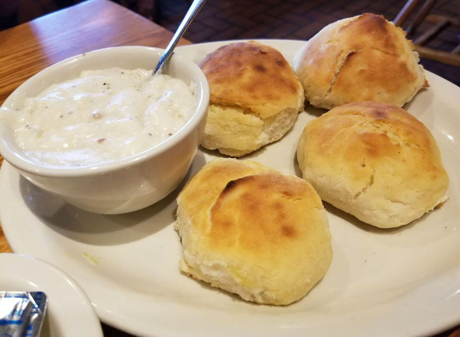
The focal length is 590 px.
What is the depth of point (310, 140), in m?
0.280
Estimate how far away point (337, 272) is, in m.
0.252
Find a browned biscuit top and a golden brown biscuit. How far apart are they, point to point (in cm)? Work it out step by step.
Browned biscuit top: pixel (359, 63), depth ≈ 30.4 cm
Golden brown biscuit: pixel (253, 232), depth ≈ 23.8 cm
Gap across the image ≈ 9.8 cm
Depth gap = 30.4 − 23.8 = 6.6 cm
Total distance = √(gap across the image² + depth gap²) = √(9.8² + 6.6²) = 11.8 cm
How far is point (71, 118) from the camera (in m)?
0.255
